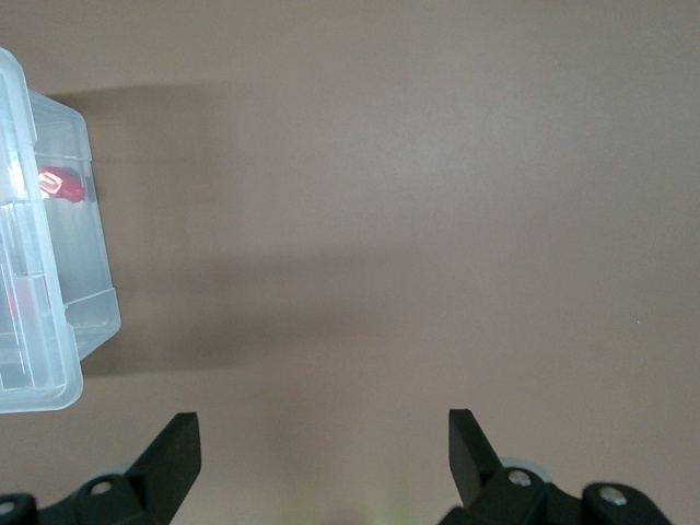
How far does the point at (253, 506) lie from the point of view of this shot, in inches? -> 28 inches
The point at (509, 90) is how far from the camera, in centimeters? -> 58 centimeters
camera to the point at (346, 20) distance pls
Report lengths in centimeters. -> 57 centimeters
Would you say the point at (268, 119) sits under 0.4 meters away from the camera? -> No
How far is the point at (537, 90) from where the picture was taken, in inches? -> 23 inches
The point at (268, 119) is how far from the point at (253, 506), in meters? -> 0.62 meters
